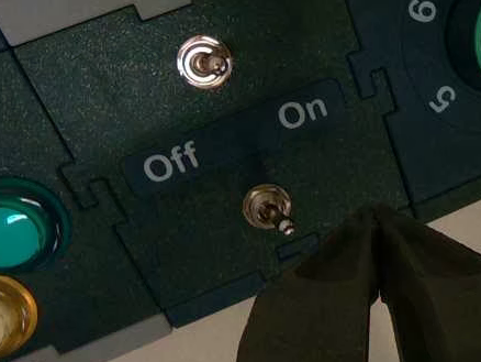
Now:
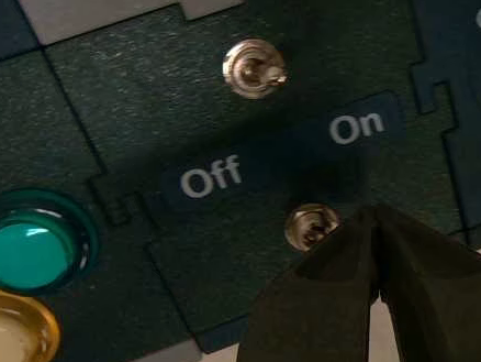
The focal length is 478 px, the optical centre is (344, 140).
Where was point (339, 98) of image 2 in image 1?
[285, 86]
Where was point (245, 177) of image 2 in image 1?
[202, 161]
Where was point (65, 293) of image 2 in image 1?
[40, 272]
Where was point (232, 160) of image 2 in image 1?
[189, 145]
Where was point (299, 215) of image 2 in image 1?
[254, 194]
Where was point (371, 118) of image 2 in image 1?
[316, 103]
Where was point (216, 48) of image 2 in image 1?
[169, 44]
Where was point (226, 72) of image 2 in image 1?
[179, 65]
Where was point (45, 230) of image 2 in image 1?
[21, 215]
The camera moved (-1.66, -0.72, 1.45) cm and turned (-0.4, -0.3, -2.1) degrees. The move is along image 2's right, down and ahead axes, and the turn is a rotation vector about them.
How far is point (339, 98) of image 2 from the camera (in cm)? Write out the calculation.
Match in image 1: (285, 86)
Lens distortion: small
Without the rotation = (285, 86) rotated by (0.4, 0.3, 2.1) degrees = (290, 81)
Disparity in x = 290 − 339 = -49 px
Pixels from centre = 290 − 344 = -54 px
Depth = (focal length × move right − pixels from centre × move ahead) ÷ disparity = (478 × (-1.66) − (-54) × 1.45) ÷ (-49) = (-793.48 − (-78.3)) ÷ (-49) = -715.18 ÷ (-49) = 14.6 cm
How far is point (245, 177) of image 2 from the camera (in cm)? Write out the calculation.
Match in image 1: (202, 161)
Lens distortion: small
Without the rotation = (202, 161) rotated by (0.4, 0.3, 2.1) degrees = (204, 152)
Disparity in x = 204 − 245 = -41 px
Pixels from centre = 204 − 344 = -140 px
Depth = (focal length × move right − pixels from centre × move ahead) ÷ disparity = (478 × (-1.66) − (-140) × 1.45) ÷ (-41) = (-793.48 − (-203)) ÷ (-41) = -590.48 ÷ (-41) = 14.4 cm
